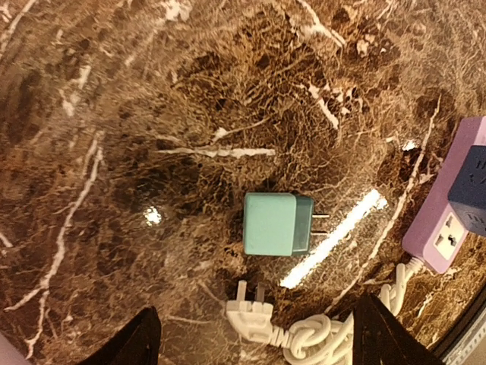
<question>Pushing the purple power strip leftward: does that bring it nearer the image centre?</question>
<answer>Yes.</answer>
<question>To push the purple power strip out of the shot without it ever being centred, should the camera turn left or right?</question>
<answer>Left.</answer>
